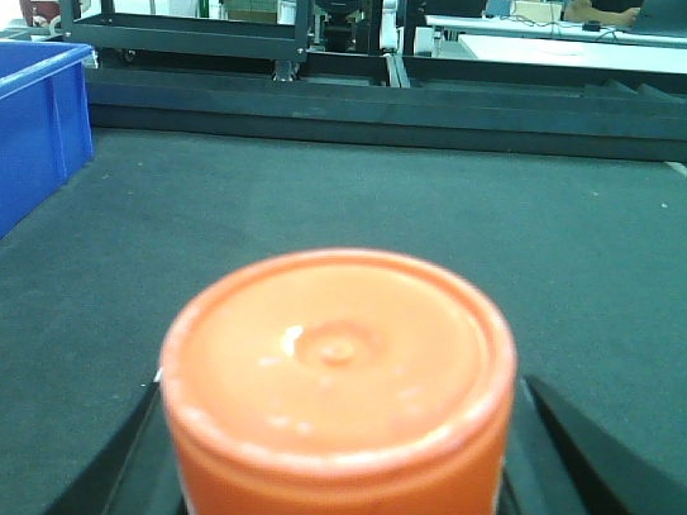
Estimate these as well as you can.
- the orange capacitor at (338,348) observed depth: 8.2 cm
- the spot at pixel (607,28) camera distance: 293.4 cm
- farther target (the spot at pixel (224,394), the spot at pixel (640,177)): The spot at pixel (640,177)
- the spot at pixel (545,262) camera distance: 77.0 cm
- the spot at pixel (209,133) z-depth: 115.0 cm
- the spot at pixel (209,133) / the orange capacitor at (338,348) distance: 112.3 cm
- the spot at pixel (545,262) to the spot at pixel (607,28) dist: 260.8 cm
